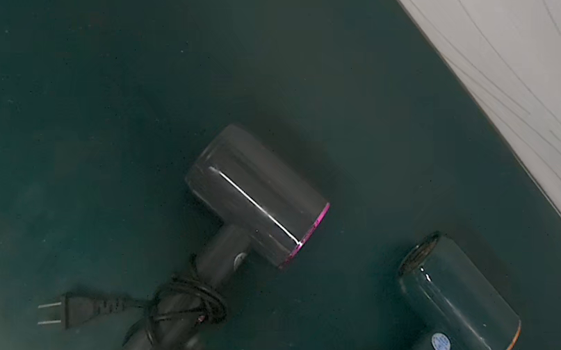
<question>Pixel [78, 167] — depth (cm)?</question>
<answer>45.2cm.</answer>
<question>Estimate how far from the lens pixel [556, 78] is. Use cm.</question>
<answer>47.1cm from the camera.</answer>
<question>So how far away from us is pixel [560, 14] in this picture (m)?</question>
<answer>It's about 0.430m away.</answer>
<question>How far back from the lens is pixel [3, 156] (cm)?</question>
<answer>44.2cm.</answer>
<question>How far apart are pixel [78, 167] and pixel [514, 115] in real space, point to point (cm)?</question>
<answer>My estimate is 48.1cm.</answer>
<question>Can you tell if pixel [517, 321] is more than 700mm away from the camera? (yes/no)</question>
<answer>No</answer>
